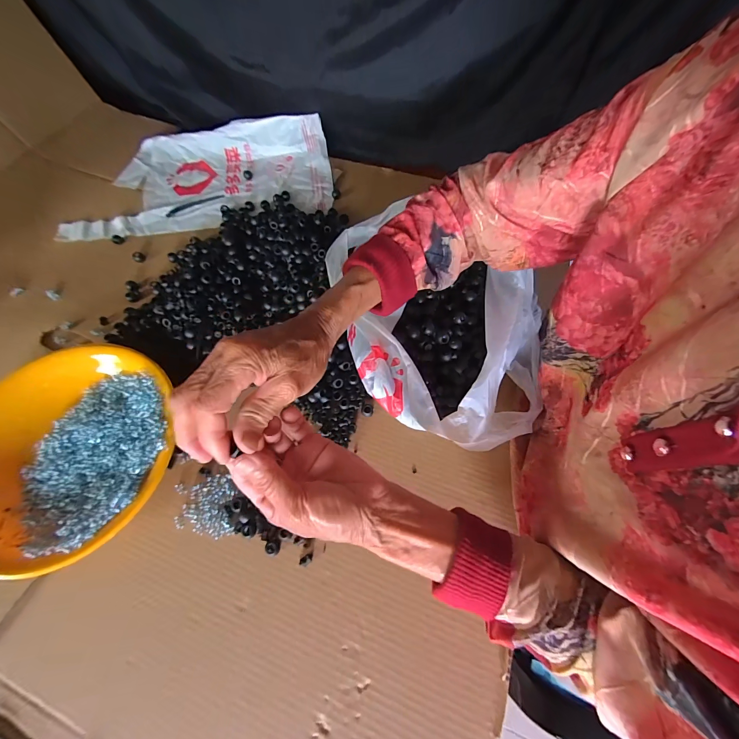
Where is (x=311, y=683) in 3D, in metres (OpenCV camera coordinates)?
(-0.053, 0.285, 0.290)

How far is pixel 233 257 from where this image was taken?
47.9cm

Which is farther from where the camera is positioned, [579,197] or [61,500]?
[61,500]

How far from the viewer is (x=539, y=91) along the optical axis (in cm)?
44.9

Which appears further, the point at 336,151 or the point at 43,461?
the point at 336,151

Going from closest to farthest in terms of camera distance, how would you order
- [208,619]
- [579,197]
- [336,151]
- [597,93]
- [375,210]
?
1. [579,197]
2. [208,619]
3. [597,93]
4. [375,210]
5. [336,151]

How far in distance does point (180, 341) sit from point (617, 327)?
0.478 metres

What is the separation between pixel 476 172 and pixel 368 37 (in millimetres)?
357

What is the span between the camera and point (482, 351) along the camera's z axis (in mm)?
359

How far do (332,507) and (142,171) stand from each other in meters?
0.731

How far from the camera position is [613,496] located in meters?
0.215

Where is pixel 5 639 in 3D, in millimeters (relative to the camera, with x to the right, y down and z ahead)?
(-351, 261, 309)

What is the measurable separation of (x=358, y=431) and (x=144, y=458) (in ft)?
0.770

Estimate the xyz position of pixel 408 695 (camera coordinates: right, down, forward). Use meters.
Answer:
(0.035, 0.290, 0.284)

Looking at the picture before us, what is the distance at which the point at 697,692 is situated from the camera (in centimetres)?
16.2

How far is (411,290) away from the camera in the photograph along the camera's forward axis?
305 millimetres

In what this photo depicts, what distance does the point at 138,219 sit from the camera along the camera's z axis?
0.548m

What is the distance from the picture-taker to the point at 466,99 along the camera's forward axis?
0.493 metres

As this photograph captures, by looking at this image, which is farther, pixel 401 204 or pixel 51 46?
pixel 51 46

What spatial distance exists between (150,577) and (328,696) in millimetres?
211

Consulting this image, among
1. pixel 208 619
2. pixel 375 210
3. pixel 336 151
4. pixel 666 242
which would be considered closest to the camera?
pixel 666 242

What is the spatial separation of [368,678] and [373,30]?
30.70 inches

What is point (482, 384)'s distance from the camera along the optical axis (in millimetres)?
306
